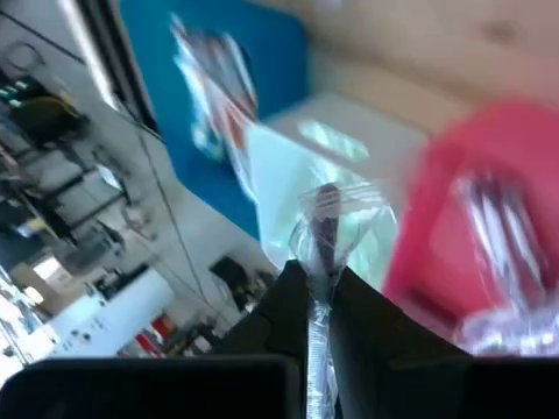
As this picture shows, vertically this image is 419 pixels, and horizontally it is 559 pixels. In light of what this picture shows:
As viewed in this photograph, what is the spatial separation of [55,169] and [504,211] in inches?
185.62

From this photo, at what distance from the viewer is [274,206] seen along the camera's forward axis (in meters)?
0.378

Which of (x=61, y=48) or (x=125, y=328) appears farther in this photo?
(x=125, y=328)

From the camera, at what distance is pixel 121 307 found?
15.942 feet

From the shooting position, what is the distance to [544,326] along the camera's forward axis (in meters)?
0.277

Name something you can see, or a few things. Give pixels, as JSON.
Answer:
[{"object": "clear-wrapped toothbrush", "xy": [322, 227]}]

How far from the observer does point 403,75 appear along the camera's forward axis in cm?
26.9

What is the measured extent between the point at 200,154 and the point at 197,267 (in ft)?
13.068

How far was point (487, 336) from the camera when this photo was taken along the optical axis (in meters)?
0.312

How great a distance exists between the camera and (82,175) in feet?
13.879

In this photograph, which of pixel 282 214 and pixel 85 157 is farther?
pixel 85 157

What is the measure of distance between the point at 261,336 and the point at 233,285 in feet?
10.997

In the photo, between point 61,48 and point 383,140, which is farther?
point 61,48

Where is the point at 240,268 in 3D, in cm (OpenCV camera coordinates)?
(-34.9, 52.9, 338.3)

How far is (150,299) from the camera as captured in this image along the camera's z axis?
199.18 inches

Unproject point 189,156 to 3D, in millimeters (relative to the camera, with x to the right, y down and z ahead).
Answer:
(-123, -72, 515)

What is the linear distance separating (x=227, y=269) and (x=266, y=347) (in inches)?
133.89

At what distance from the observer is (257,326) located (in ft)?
0.224
